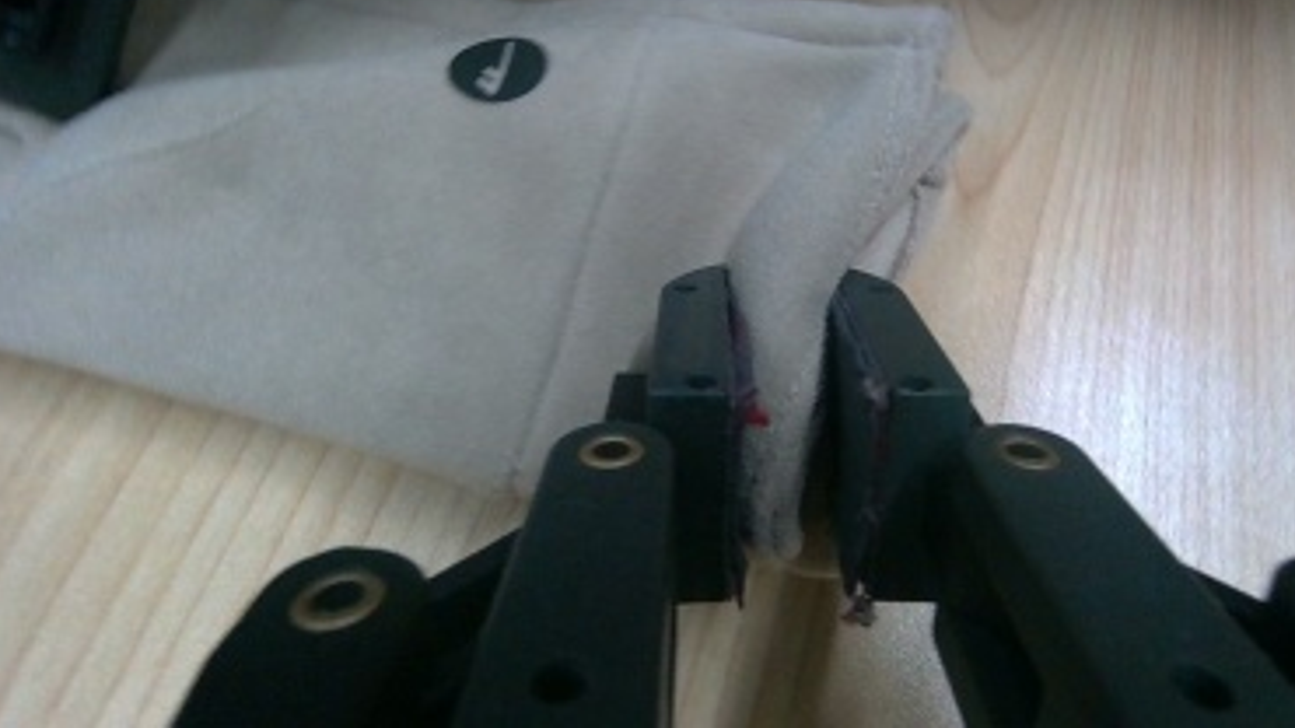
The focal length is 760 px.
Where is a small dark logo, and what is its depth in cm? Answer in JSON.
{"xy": [498, 68], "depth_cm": 14.5}
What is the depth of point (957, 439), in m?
0.07
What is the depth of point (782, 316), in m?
0.10
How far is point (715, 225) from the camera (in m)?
0.12
